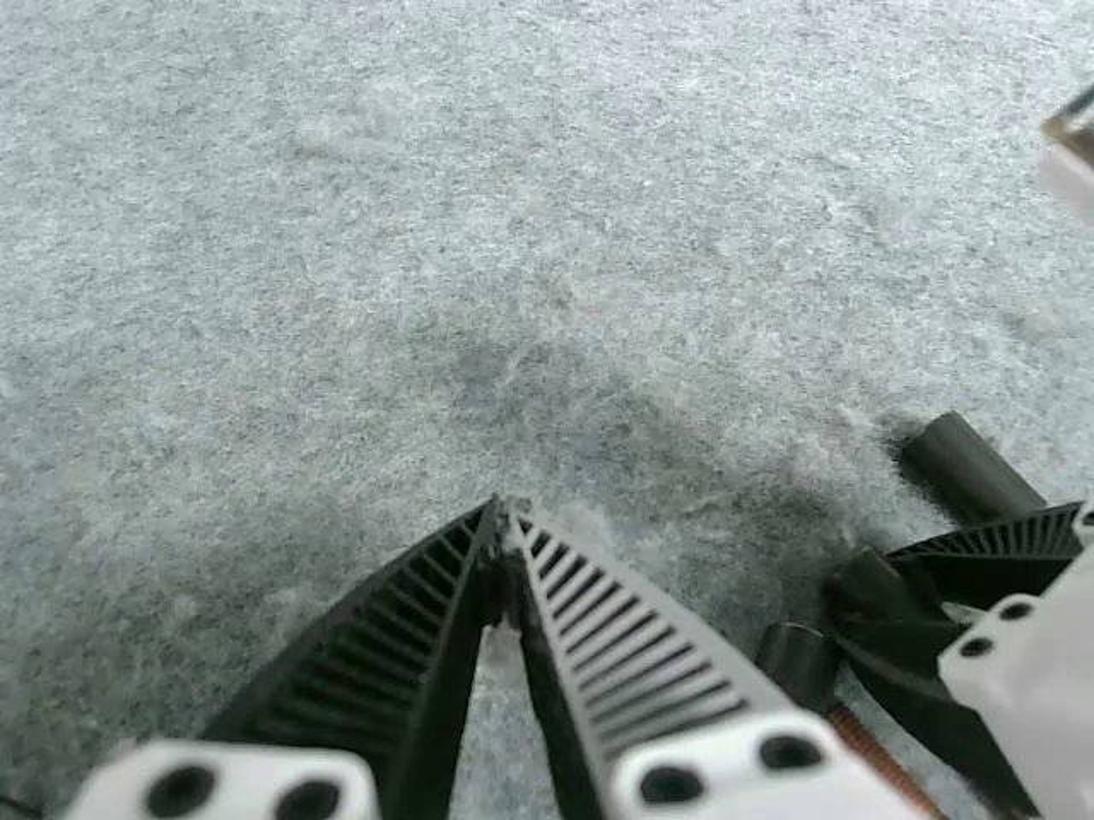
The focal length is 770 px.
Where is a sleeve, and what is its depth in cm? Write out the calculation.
Location: (966, 465)
Opposite edges: (943, 505), (995, 453)
Apparent size = sqrt((995 - 943)**2 + (505 - 453)**2) = 74 px
True size ~ 1.9 cm
Depth = focal length * true size / apparent size = 770 * 1.9 / 74 = 19.8 cm
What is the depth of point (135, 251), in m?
0.237
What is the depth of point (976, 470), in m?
0.199
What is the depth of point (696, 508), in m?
0.200
